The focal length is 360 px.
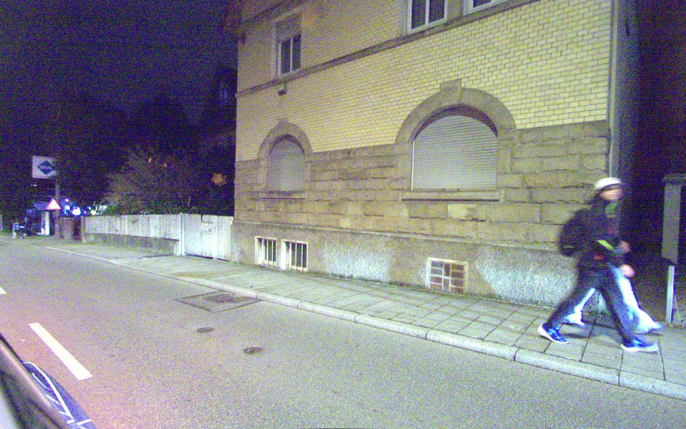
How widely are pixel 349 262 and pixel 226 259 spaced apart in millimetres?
5190

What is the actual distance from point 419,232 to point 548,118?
2.77m

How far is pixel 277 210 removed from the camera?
9584 millimetres

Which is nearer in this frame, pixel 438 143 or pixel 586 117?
pixel 586 117

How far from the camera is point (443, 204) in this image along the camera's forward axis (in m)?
6.47

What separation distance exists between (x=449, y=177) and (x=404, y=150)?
1.02 m

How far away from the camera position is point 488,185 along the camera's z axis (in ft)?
20.3

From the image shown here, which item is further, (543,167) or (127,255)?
(127,255)

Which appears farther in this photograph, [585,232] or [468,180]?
[468,180]

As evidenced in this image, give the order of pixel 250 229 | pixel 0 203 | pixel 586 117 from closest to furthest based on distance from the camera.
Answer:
pixel 586 117
pixel 250 229
pixel 0 203

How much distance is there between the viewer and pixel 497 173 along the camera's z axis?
6077 millimetres

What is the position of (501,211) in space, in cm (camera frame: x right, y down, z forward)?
(268, -2, 583)

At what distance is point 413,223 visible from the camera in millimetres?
6836

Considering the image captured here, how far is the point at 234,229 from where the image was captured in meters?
10.9

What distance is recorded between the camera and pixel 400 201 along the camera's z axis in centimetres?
709

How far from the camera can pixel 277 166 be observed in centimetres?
997

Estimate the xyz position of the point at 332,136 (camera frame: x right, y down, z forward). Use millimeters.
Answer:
(-125, -1749, 8339)

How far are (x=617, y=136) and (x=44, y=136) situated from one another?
3358 cm

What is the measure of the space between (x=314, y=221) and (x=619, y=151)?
5907 mm

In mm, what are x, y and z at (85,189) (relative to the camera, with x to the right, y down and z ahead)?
(-20926, -1899, 29574)

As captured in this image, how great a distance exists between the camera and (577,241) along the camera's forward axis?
372cm

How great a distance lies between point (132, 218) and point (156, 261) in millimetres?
5848

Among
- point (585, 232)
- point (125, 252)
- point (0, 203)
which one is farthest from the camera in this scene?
point (0, 203)
